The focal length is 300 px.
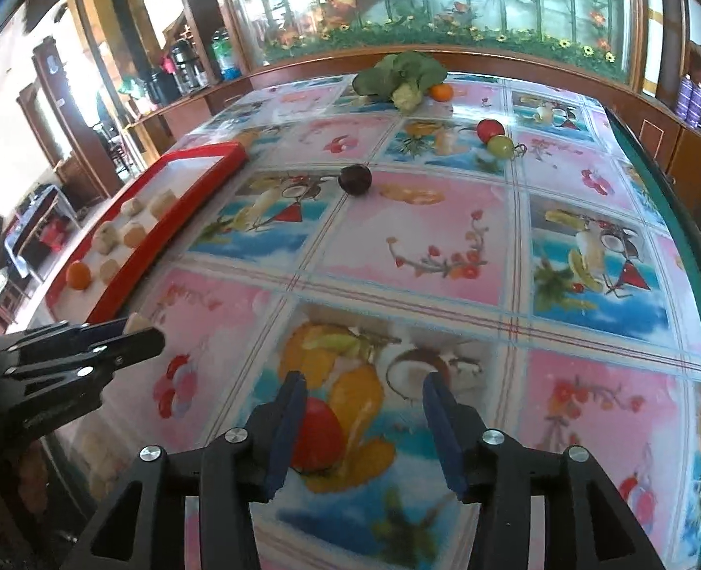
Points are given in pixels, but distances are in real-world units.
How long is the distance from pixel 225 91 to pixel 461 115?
4.598 feet

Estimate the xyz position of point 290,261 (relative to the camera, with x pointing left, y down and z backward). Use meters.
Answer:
(0.044, -0.018, -0.216)

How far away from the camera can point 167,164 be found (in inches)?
15.80

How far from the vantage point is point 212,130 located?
48.8 cm

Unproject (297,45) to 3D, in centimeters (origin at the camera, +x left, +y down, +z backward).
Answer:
(25.3, -111.4, -105.2)

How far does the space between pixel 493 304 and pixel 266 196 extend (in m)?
0.23

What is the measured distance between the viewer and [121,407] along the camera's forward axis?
0.16m

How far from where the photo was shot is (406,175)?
25.8 cm

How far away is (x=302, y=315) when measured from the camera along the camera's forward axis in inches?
7.27

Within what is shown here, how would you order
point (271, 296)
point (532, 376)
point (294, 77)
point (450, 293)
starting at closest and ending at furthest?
1. point (532, 376)
2. point (450, 293)
3. point (271, 296)
4. point (294, 77)

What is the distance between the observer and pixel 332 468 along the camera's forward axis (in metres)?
0.12

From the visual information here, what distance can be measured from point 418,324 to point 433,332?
0.01 m

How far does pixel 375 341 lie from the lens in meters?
0.16

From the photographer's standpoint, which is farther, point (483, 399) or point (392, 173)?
point (392, 173)

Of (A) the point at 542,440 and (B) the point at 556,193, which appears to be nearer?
(A) the point at 542,440

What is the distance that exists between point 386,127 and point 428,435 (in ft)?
1.11

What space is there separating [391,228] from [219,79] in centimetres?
162.2

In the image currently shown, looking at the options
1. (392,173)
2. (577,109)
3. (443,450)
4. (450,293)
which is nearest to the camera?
(443,450)

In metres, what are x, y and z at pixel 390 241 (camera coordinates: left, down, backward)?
(-0.028, -0.030, -0.210)

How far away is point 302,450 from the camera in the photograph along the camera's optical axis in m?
0.11

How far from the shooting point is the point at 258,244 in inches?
9.31

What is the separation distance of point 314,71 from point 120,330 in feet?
4.52

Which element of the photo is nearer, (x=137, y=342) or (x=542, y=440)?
(x=542, y=440)
